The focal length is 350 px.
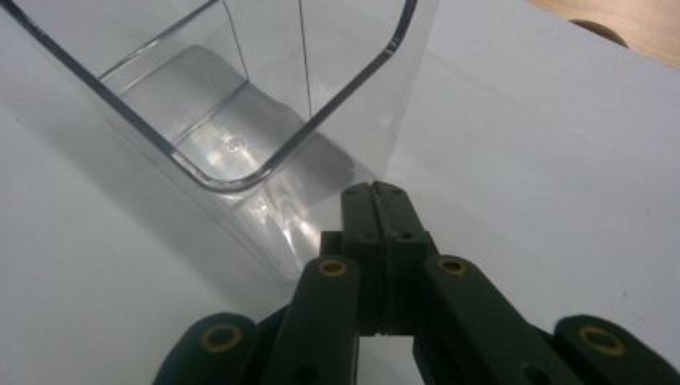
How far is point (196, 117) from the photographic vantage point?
0.16m

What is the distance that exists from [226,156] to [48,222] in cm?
7.4

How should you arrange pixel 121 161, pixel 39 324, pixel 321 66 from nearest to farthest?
pixel 39 324, pixel 121 161, pixel 321 66

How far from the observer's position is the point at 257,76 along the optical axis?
170 millimetres

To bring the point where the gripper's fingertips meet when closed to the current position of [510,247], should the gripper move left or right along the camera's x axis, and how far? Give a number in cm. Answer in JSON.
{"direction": "right", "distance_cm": 5.9}

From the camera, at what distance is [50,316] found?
0.409 ft

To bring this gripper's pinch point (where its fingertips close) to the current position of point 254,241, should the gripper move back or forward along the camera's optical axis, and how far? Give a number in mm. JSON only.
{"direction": "forward", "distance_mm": 23}

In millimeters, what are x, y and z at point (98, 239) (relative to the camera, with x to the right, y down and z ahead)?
(-95, 19, 136)

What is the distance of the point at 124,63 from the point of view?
0.567ft

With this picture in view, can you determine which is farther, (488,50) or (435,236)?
(488,50)

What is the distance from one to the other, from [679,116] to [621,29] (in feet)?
0.27

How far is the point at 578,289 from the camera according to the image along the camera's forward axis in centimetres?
13.1

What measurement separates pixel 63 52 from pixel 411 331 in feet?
0.69

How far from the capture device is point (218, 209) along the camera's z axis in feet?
0.47

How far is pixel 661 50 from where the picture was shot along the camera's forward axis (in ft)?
0.68

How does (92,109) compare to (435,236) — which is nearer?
(435,236)

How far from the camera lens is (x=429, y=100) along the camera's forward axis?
0.17m

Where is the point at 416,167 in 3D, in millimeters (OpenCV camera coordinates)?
(33, -11, 150)

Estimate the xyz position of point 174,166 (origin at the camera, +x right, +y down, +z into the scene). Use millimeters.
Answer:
(-71, -11, 149)

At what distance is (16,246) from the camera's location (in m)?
0.14

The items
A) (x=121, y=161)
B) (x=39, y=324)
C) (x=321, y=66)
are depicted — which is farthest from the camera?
(x=321, y=66)

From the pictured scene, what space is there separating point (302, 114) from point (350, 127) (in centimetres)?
2.4

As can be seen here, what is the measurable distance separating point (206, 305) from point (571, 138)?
170 mm

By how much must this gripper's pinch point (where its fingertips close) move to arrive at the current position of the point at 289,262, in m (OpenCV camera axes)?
(-0.027, 0.018, 0.011)

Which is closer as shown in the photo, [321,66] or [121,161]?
[121,161]

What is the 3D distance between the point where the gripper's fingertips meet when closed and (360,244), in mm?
36

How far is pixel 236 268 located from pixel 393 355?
6.5 cm
